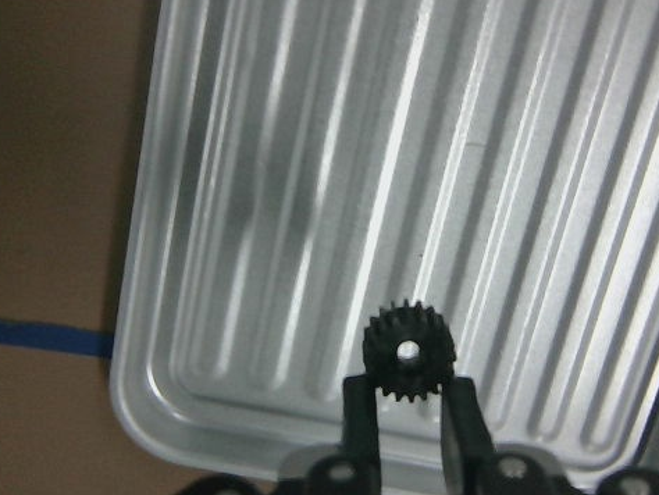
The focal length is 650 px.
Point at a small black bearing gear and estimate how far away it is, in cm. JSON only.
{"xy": [408, 341], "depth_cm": 15.0}
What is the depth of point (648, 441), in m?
0.234
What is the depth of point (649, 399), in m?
0.230
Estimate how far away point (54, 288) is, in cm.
21.6
